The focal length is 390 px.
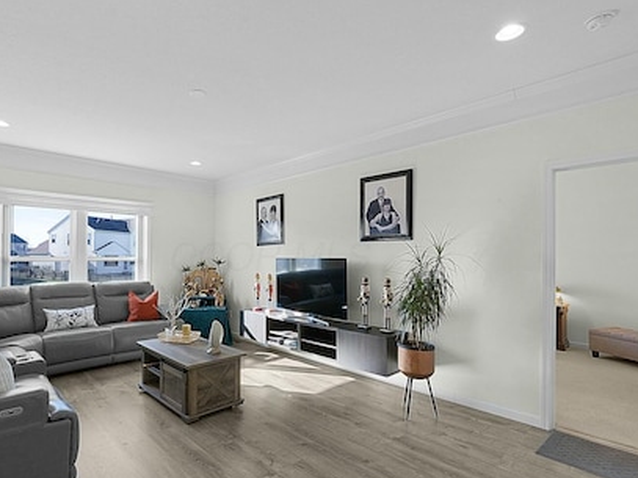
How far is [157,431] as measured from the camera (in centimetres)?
264

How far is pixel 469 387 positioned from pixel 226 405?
2.10m

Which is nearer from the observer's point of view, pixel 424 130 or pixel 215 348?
pixel 215 348

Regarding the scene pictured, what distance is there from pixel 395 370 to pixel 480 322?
87 cm

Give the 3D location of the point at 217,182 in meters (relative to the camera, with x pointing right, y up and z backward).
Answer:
(-1.76, 0.94, -6.34)

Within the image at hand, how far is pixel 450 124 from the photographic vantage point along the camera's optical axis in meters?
3.68

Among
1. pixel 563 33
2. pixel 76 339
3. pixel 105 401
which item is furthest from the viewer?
pixel 76 339

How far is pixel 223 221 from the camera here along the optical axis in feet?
20.5

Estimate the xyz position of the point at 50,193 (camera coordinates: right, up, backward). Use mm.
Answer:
(-3451, 580, -4541)

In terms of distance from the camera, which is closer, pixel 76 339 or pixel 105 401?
pixel 105 401

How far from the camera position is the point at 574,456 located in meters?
2.70

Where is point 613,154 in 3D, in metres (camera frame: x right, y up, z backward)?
(1.97, 0.57, -2.96)

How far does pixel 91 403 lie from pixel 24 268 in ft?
8.16

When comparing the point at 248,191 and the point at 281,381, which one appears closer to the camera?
the point at 281,381

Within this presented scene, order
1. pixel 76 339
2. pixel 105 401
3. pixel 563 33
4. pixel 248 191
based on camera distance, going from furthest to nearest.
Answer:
1. pixel 248 191
2. pixel 76 339
3. pixel 105 401
4. pixel 563 33

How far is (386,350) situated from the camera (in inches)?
143

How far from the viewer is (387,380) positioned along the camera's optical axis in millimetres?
4024

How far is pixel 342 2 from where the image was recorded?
6.70 ft

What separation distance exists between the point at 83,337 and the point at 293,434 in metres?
2.67

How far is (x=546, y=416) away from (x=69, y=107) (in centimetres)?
457

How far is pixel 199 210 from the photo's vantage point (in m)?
6.18

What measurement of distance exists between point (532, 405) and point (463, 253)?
1292 millimetres

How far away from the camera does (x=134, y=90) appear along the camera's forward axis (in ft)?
9.38
